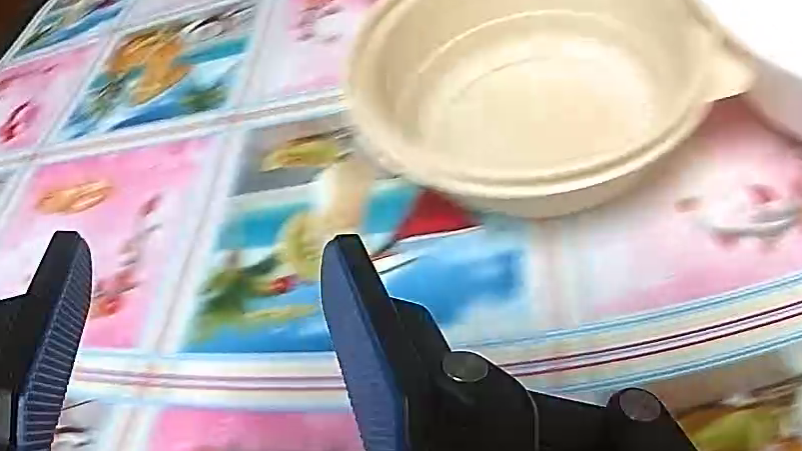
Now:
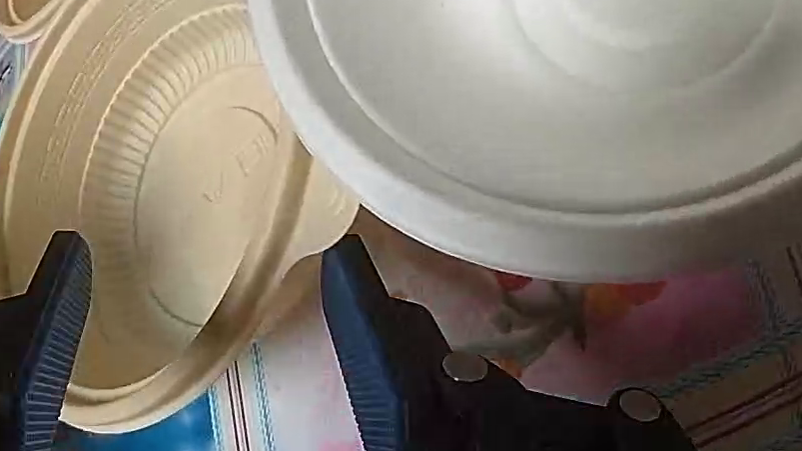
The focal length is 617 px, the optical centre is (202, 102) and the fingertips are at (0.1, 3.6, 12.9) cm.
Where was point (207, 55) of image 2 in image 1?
[559, 40]
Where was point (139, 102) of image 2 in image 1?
[481, 48]
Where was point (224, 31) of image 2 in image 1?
[582, 31]
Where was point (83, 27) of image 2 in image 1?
out of view
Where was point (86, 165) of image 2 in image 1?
[426, 63]
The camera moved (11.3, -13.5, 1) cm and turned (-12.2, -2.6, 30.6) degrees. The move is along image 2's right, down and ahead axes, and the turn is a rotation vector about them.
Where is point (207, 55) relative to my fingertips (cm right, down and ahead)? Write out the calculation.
Match in image 1: (559, 40)
Lens distortion: too large to triangulate
Depth ≈ 20.9 cm
Right of the camera = (x - centre x) · depth / focal length = (207 - 202) · 20.9 / 617 = 0.2 cm
Down from the camera = (y - centre y) · depth / focal length = (55 - 102) · 20.9 / 617 = -1.6 cm
Offset = (right, down, depth) - fingertips = (0.2, -1.6, 20.9) - (0.1, 3.6, 12.9) = (0.1, -5.2, 8.0) cm
If I closed now, would that point be between the fingertips? no
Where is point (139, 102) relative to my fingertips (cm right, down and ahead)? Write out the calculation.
Match in image 1: (481, 48)
Lens distortion: significant, but it mostly cancels in the depth
With the camera's turn undone = (481, 48) rotated by (12.2, 2.6, -30.6) degrees = (426, -243)
Parallax in y = -243 - 102 = -345 px
Pixels from centre = -243 - 102 = -345 px
Depth = (focal length · move down - pixels from centre · move ahead) / parallax = (617 · (-13.5) - (-345) · 1) / (-345) = (-8329.5 - (-345)) / (-345) = -7984.5 / (-345) = 23.1 cm
Right of the camera = (x - centre x) · depth / focal length = (139 - 202) · 23.1 / 617 = -2.4 cm
Down from the camera = (y - centre y) · depth / focal length = (102 - 102) · 23.1 / 617 = 0.0 cm
Offset = (right, down, depth) - fingertips = (-2.4, 0.0, 23.1) - (0.1, 3.6, 12.9) = (-2.5, -3.6, 10.2) cm
If I closed now, would that point be between the fingertips? no
